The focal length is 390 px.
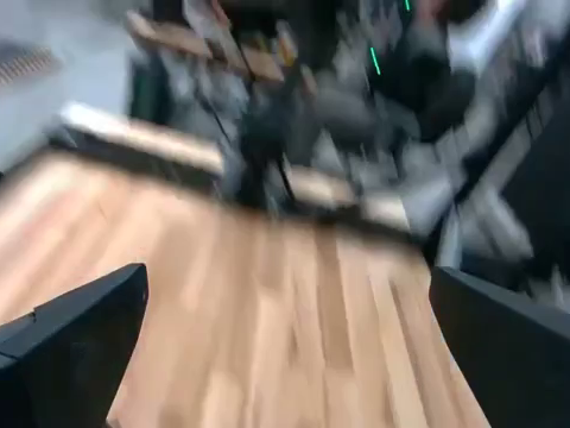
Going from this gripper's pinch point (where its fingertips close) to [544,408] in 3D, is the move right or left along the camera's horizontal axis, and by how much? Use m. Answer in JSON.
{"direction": "right", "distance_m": 0.044}

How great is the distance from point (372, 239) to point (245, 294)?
12.68 inches

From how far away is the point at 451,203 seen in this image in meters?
0.707

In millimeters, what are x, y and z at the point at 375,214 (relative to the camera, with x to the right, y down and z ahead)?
(182, 1, 790)

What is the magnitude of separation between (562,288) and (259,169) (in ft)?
2.068

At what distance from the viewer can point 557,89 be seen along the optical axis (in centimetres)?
58.2

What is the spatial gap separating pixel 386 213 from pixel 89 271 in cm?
56.5

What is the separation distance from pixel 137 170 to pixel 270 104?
0.876 ft

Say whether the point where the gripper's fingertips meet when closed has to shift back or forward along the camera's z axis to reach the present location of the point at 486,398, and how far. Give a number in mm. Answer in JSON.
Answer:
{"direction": "back", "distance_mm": 22}

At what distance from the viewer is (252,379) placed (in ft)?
1.442

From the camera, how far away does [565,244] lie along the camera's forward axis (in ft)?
2.468

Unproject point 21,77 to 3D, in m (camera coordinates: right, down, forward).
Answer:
(-1.883, -0.975, 2.630)

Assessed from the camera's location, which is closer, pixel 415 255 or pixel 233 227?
pixel 233 227

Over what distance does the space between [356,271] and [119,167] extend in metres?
0.460

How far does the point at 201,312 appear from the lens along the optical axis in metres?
0.494

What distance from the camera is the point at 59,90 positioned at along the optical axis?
267.4cm

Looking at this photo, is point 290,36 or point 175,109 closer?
point 290,36

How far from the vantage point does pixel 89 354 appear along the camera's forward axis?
74mm

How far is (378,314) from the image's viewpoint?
60.0 centimetres

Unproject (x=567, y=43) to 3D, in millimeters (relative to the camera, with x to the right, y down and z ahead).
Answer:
(387, -235, 550)

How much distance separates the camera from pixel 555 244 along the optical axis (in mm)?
762

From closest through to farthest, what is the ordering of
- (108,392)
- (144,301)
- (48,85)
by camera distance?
(108,392), (144,301), (48,85)

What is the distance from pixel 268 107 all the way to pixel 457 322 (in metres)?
0.581

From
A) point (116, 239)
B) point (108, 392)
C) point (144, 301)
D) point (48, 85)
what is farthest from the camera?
point (48, 85)

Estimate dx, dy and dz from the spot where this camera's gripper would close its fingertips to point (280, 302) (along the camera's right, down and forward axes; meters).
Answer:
(-0.010, 0.107, 0.444)

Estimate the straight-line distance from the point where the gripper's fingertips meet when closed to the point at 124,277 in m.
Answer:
0.047

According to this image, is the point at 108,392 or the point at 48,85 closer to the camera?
the point at 108,392
